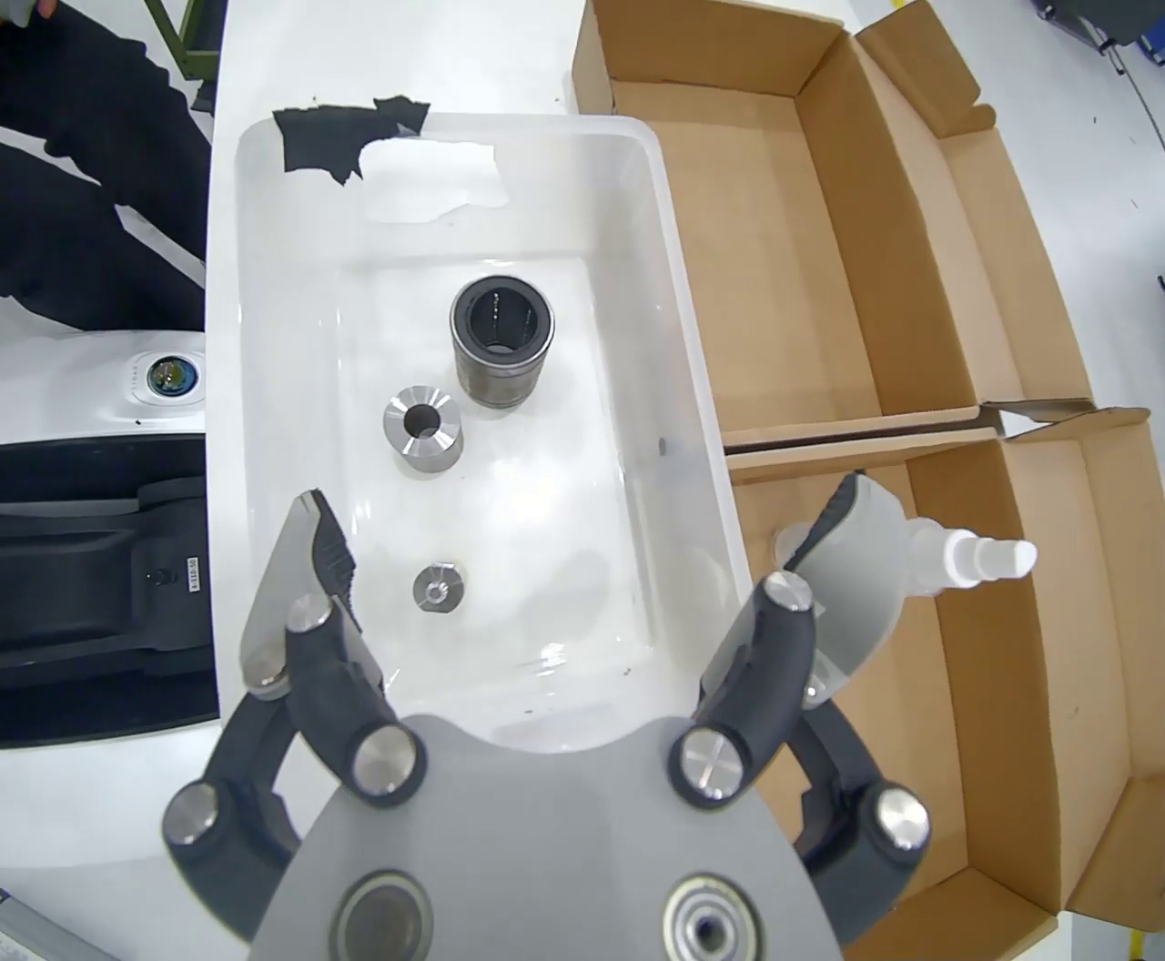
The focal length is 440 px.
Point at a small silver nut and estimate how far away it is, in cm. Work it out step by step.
Position in the image: (440, 586)
Edge pixels: (412, 587), (464, 587)
Span in the image = 464 - 412 = 52 px
Real span ≈ 2.7 cm
Distance = focal length × real span / span in the image = 440 × 2.7 / 52 = 22.8 cm
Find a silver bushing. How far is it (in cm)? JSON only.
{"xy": [425, 427], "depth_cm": 22.9}
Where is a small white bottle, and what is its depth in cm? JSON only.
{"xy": [965, 559], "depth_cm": 17.7}
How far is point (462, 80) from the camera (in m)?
0.314
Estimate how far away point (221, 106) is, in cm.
28.0
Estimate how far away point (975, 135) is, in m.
0.400
